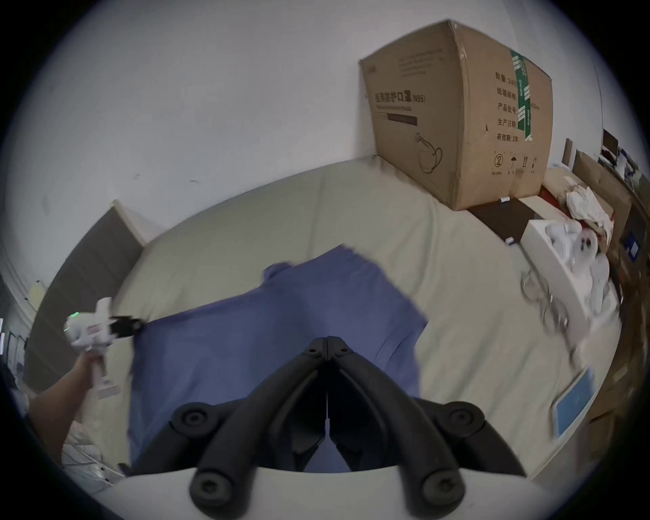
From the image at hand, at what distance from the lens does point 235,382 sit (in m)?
0.258

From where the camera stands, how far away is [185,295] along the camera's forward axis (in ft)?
1.445

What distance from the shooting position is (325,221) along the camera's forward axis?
0.513 metres

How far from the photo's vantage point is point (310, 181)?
0.754 metres

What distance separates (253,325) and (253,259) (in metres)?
0.192

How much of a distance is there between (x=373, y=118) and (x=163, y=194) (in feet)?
3.759

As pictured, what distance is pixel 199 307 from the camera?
39.5cm

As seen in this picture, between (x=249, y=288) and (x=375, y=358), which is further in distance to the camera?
(x=249, y=288)

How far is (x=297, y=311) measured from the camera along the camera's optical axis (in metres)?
0.331

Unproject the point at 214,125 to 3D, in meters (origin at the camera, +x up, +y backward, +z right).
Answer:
(0.605, -0.628, -0.494)

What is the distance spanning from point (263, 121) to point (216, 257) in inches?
24.52

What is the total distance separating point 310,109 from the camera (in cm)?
67.5

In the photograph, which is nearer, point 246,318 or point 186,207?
point 246,318

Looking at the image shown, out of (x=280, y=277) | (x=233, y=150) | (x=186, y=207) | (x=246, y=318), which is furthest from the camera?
(x=186, y=207)

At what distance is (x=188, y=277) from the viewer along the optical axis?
0.497m

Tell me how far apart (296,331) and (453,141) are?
536 millimetres

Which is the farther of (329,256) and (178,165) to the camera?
(178,165)

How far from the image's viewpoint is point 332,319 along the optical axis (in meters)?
0.305

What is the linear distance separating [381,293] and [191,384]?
0.401m

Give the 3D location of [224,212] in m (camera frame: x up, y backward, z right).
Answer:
(0.217, -0.774, -0.453)

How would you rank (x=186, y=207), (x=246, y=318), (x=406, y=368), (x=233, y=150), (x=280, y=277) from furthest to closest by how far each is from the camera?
1. (x=186, y=207)
2. (x=233, y=150)
3. (x=280, y=277)
4. (x=246, y=318)
5. (x=406, y=368)

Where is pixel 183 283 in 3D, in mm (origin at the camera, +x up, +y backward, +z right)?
(-70, -482, -430)

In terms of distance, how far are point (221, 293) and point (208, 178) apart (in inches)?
27.59
